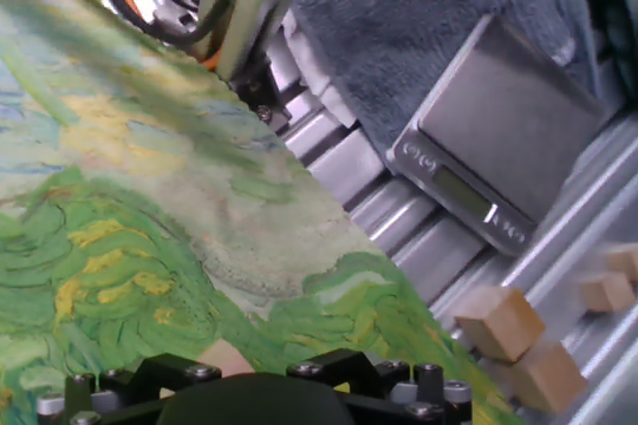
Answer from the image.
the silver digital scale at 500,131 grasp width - 10.3 centimetres
